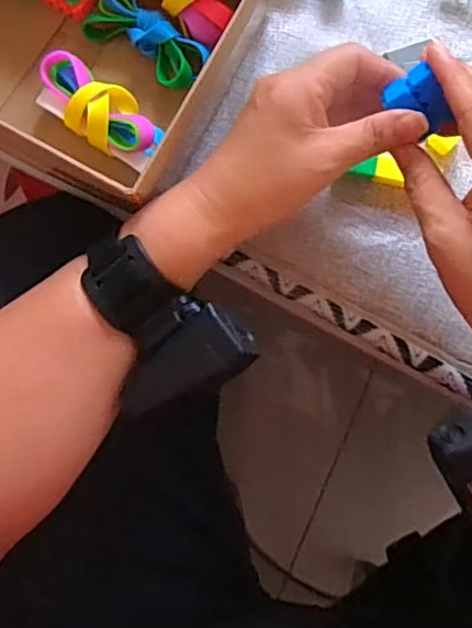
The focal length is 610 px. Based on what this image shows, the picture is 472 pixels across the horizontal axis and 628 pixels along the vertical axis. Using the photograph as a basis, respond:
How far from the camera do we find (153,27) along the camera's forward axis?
347mm

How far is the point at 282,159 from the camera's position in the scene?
0.30 meters

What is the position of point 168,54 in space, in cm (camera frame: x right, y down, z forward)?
(-4.3, -16.5, 36.0)

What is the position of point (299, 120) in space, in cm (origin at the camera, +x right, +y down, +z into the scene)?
(3.2, -9.8, 29.1)

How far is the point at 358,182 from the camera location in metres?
0.39

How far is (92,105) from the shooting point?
0.34 metres

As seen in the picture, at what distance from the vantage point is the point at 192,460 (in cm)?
46.4

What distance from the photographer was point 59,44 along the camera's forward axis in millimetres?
380

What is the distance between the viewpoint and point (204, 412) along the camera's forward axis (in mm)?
472

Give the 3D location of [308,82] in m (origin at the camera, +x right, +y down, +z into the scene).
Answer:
(0.037, -0.117, 0.288)

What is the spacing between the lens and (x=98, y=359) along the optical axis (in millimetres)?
324

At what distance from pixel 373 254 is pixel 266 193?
112 mm

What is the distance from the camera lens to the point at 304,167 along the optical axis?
299 mm
